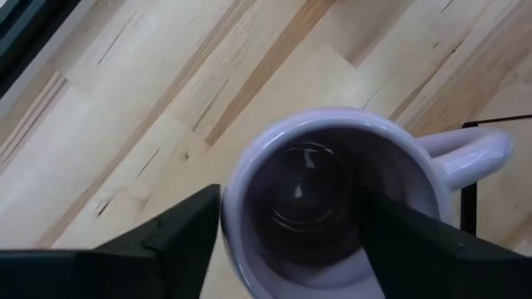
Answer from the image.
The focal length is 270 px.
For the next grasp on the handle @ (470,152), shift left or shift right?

Right

